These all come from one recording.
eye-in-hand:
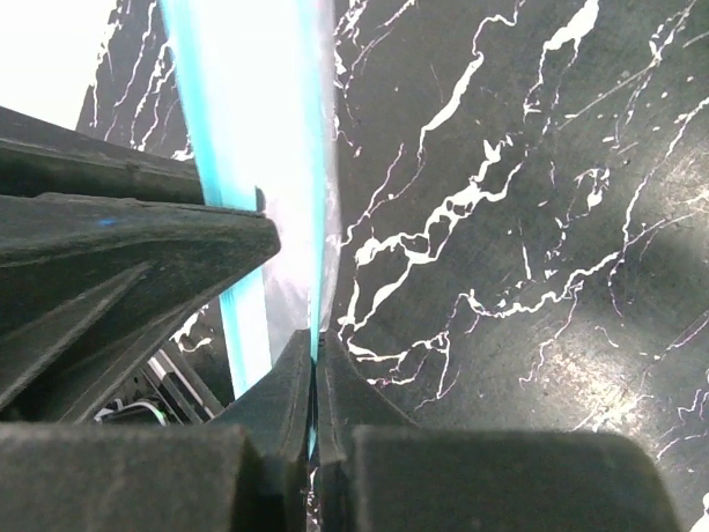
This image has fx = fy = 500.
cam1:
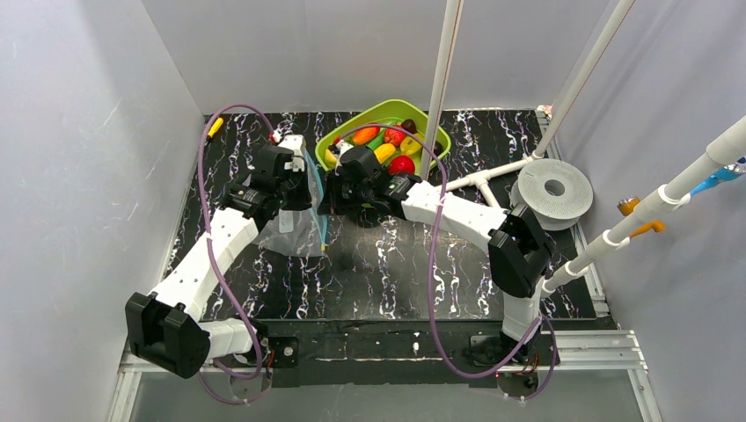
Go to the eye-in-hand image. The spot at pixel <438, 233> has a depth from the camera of 0.296 meters.
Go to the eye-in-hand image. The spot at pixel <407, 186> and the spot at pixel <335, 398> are 0.228 meters apart.
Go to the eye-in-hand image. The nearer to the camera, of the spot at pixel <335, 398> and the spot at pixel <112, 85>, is the spot at pixel <335, 398>.
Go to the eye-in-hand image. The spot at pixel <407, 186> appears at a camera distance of 0.305 meters.
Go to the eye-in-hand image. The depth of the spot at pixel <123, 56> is 0.447 meters.
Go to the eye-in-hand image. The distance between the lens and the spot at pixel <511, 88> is 0.270 meters.
